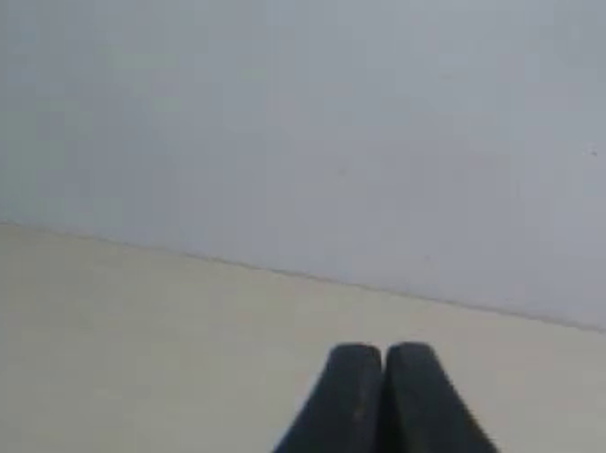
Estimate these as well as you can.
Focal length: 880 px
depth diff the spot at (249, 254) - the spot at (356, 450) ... 83.2 cm.
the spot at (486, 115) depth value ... 69.6 cm.
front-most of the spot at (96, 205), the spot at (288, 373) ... The spot at (288, 373).
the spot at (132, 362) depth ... 80.1 cm.
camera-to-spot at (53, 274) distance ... 97.1 cm.
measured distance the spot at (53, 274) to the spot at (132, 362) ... 21.6 cm.
